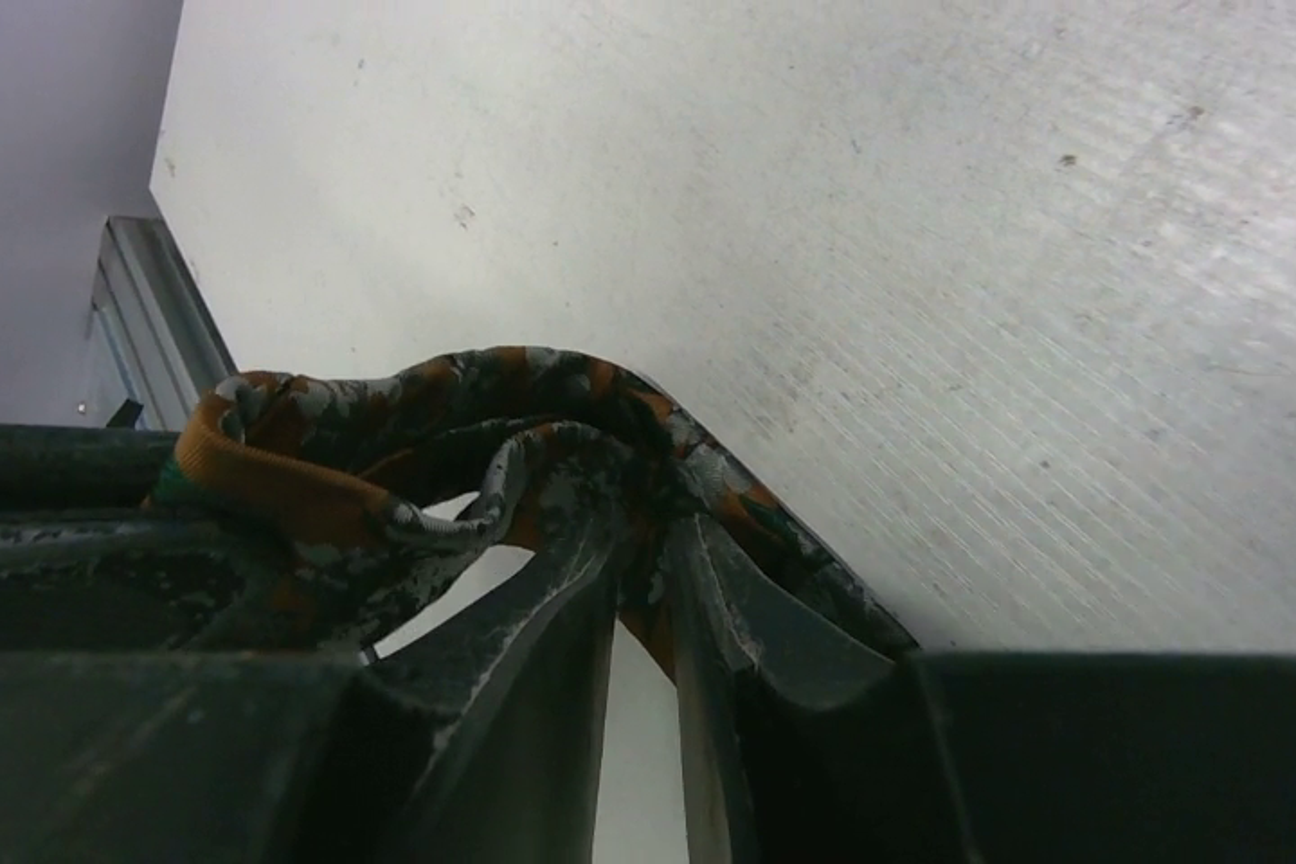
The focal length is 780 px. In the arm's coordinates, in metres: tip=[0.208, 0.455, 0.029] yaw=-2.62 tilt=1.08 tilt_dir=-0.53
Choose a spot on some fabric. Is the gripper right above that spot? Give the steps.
Fabric: at (501, 440)
Spot straight below the gripper: (640, 526)
Gap right in the picture ≈ -0.014 m
Gap up in the picture ≈ 0.016 m
Picture right, in the arm's axes = (cos(yaw), sin(yaw)) = (cos(-2.62), sin(-2.62)) = (-0.867, -0.498)
Picture up, in the arm's axes = (-sin(yaw), cos(yaw)) = (0.498, -0.867)
Move = gap right × picture right + gap up × picture up = -0.014 × (-0.867, -0.498) + 0.016 × (0.498, -0.867) = (0.020, -0.007) m
Target = tip + move = (0.208, 0.455) + (0.020, -0.007) = (0.228, 0.448) m
Distance to move = √(0.020² + (-0.007)²) = 0.021 m
Lined up (within 0.02 m)? 0.021 ≥ 0.02, so no
